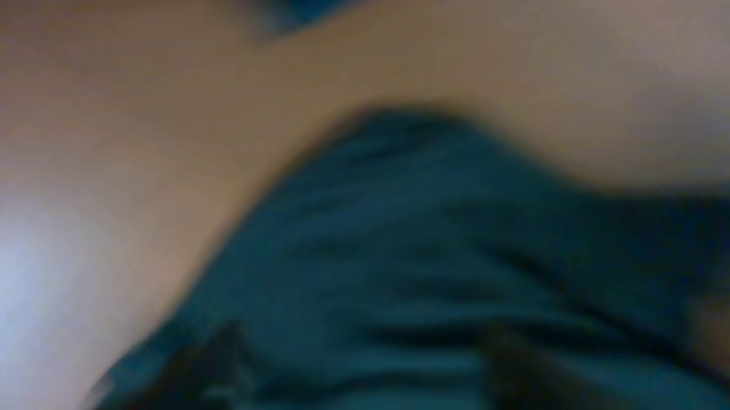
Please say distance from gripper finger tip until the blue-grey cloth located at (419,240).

18.2 centimetres

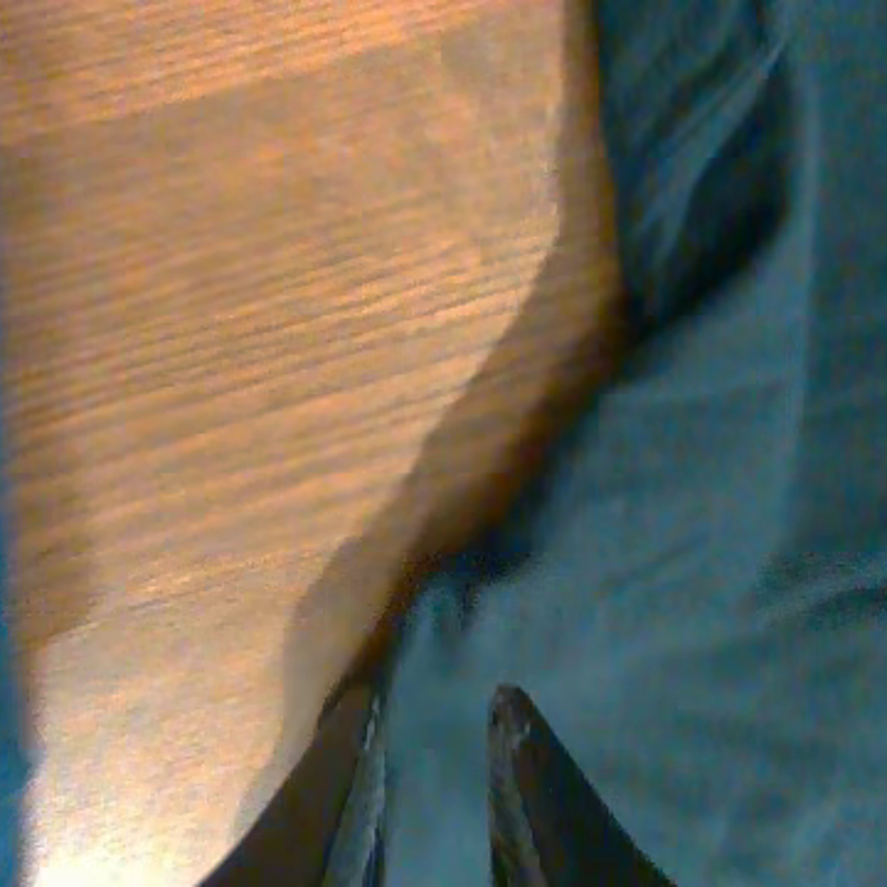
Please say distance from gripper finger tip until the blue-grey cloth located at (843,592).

16.6 centimetres

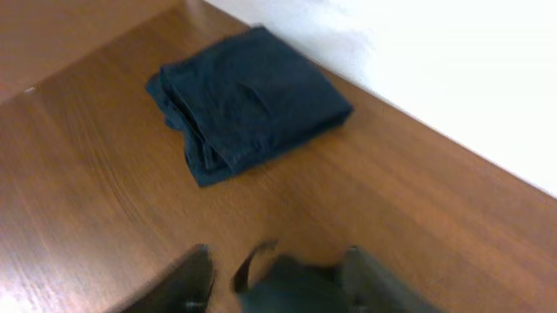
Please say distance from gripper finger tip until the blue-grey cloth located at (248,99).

38.7 centimetres

